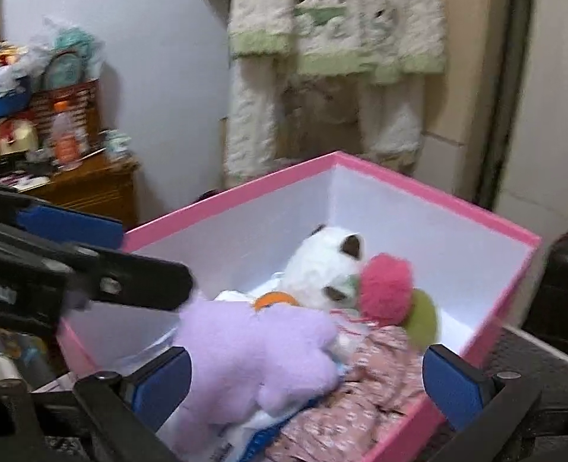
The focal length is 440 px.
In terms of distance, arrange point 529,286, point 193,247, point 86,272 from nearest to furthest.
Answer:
1. point 86,272
2. point 193,247
3. point 529,286

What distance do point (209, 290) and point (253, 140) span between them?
0.707m

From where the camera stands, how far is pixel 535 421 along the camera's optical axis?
7.2 centimetres

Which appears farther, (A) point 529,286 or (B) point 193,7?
(B) point 193,7

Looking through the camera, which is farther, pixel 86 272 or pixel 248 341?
pixel 248 341

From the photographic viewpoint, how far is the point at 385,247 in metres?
0.399

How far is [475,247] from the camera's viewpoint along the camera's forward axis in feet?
1.084

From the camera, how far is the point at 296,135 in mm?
1544

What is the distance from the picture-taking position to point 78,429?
0.083m

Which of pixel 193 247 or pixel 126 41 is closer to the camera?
pixel 193 247

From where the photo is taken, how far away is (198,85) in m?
1.480

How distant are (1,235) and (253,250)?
0.275 metres

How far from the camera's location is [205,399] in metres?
0.223

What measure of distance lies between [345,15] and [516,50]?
420mm

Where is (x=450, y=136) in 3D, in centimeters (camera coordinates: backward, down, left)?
(-118.5, -27.6, -47.3)

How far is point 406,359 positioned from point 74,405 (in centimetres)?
20.9

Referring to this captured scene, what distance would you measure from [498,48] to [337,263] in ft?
3.439

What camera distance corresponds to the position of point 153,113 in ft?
4.687

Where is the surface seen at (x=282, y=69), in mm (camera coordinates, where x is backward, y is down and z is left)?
(-954, -364, 5)

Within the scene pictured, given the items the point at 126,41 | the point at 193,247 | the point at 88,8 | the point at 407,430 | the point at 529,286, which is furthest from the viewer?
the point at 126,41

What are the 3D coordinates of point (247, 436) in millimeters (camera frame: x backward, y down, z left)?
(-232, 116, 22)

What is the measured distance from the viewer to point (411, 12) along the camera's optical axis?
0.966m

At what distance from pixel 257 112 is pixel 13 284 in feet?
3.047
